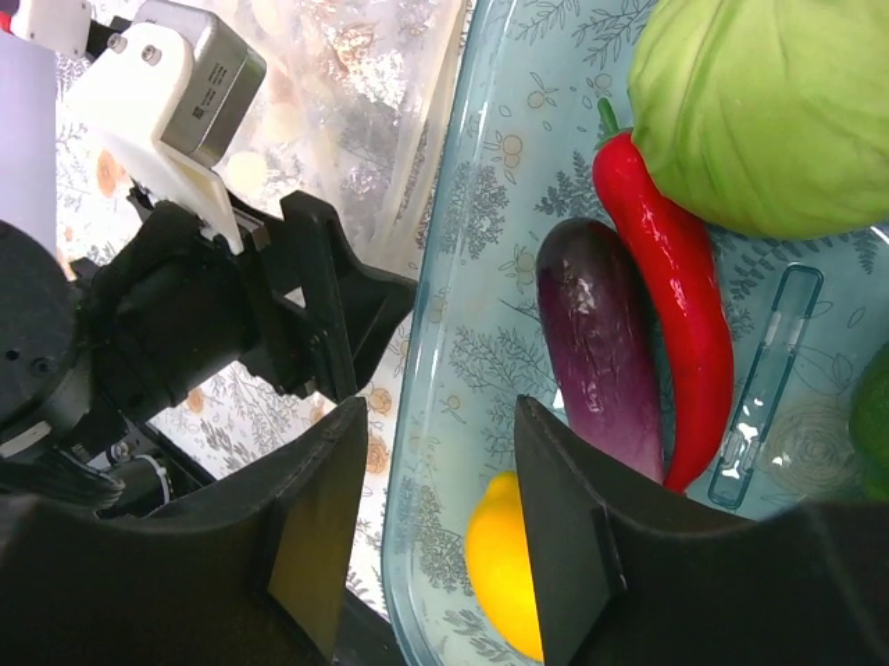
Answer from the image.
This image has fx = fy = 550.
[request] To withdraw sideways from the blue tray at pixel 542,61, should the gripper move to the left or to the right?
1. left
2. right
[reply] 1. left
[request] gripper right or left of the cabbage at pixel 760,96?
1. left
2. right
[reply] 1. left
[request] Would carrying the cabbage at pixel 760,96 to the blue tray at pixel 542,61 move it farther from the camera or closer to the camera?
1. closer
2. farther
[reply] 2. farther
